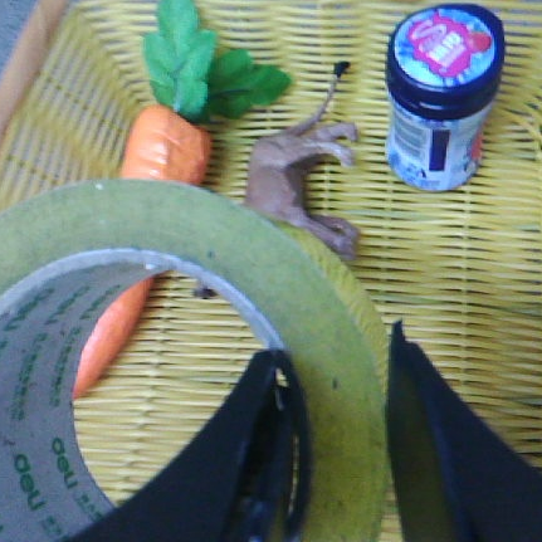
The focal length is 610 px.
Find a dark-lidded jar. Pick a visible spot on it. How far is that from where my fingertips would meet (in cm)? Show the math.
Where the fingertips would meet: pixel (339, 394), depth ≈ 11.7 cm
Dark-lidded jar: pixel (447, 48), depth ≈ 25.6 cm
Forward = object depth - fingertip depth = 25.6 - 11.7 = 13.9 cm
Right of the fingertips ≈ 4.5 cm
Down from the fingertips ≈ -10.6 cm
Distance = sqrt(forward^2 + right^2 + down^2) = sqrt(13.9^2 + 4.5^2 + (-10.6)^2) = 18.1 cm
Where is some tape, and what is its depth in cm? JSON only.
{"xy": [19, 297], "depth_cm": 11.1}
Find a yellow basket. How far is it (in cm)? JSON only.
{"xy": [541, 283], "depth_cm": 29.5}
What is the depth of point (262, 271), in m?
0.108
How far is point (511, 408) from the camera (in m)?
0.272
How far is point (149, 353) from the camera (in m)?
0.292
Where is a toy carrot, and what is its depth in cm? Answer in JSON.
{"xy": [198, 86], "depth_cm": 29.9}
